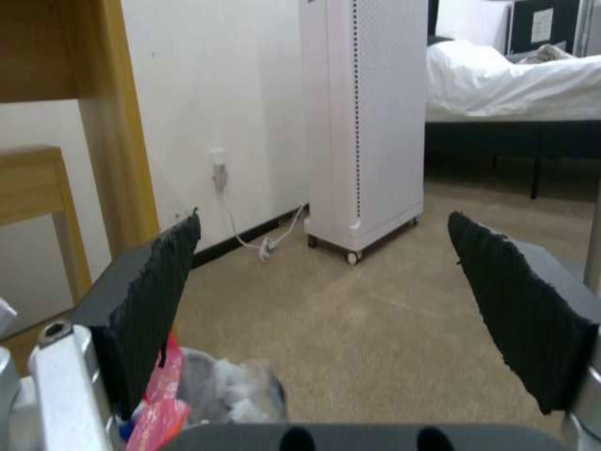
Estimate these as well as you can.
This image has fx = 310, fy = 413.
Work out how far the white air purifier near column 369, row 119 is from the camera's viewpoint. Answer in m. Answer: 1.146 m
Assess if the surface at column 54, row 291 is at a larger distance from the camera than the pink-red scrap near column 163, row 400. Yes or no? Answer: yes
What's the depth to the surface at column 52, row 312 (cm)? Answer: 103.2 cm
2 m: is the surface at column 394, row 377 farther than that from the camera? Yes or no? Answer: no
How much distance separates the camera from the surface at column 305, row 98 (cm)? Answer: 125.4 cm
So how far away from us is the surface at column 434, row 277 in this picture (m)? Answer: 1.115 m
